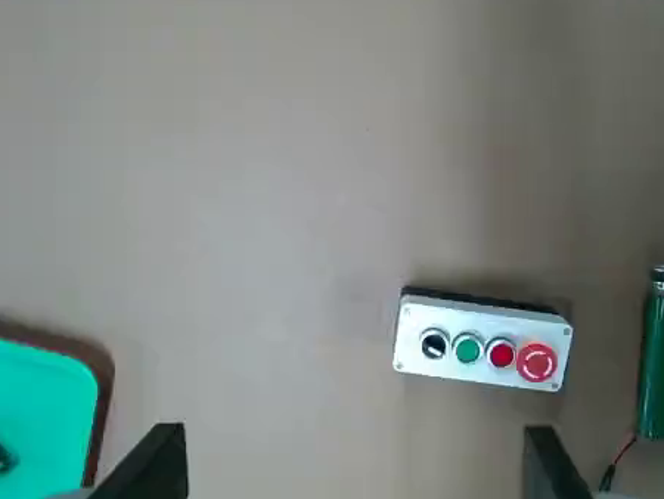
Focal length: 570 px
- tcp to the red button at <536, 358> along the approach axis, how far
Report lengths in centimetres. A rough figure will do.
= 38
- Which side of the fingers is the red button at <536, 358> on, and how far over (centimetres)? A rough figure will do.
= right by 14
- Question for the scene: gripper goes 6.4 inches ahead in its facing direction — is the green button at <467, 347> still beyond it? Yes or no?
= Yes.
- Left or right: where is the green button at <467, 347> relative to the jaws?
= right
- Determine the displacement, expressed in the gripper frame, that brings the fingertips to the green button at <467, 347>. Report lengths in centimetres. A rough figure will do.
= right by 8; down by 9; forward by 39
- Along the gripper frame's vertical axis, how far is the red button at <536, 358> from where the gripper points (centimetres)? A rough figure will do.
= down by 10
